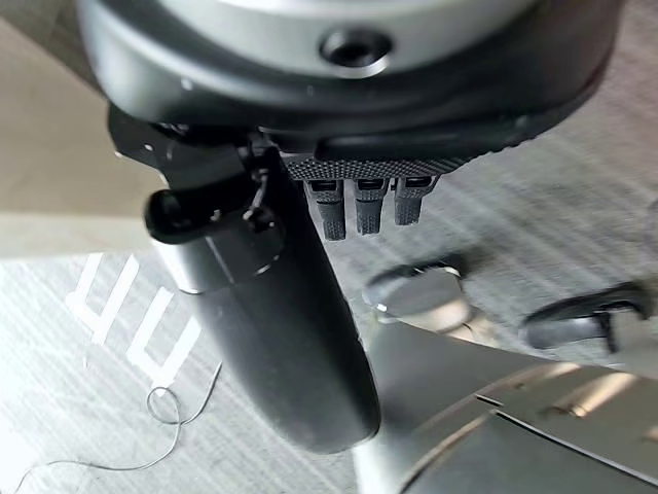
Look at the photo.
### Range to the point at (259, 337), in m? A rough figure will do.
The camera is 0.07 metres from the point at (259, 337).

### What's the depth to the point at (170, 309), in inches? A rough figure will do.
Looks like 29 inches.

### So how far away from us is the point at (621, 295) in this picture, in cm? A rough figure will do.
Depth: 46 centimetres.

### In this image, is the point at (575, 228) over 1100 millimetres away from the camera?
No.

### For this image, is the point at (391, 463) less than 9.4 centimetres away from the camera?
No.

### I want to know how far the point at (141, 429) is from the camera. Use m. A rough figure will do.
About 0.80 metres.

